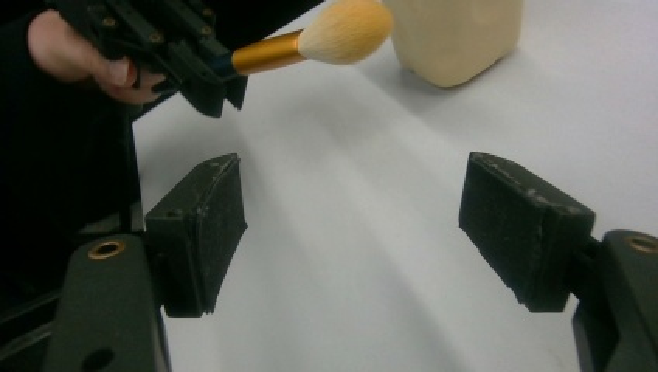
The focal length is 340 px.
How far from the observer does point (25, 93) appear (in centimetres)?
25.4

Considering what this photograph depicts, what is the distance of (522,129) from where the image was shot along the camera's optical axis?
232mm

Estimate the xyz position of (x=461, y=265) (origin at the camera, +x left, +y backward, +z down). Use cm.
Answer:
(-7.5, -19.0, 4.5)

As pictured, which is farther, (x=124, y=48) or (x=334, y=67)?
(x=334, y=67)

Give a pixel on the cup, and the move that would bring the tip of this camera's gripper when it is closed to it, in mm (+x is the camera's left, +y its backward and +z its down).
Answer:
(453, 34), offset (-80, -126, -114)

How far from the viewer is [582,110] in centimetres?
22.4

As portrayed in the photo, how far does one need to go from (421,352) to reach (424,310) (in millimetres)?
21

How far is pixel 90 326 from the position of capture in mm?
51

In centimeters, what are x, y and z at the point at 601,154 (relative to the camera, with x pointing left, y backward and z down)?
(-16.3, -20.0, -1.9)

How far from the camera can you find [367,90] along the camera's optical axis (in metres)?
0.322

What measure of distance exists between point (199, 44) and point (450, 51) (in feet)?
0.573

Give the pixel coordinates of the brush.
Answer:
(346,31)

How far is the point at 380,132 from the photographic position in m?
0.281

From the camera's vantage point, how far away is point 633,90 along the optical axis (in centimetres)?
21.9

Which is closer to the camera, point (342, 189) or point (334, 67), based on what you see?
point (342, 189)

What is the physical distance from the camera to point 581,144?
8.22 inches

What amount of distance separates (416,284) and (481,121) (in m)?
0.134

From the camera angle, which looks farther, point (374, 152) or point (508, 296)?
point (374, 152)

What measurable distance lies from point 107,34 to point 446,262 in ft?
0.720
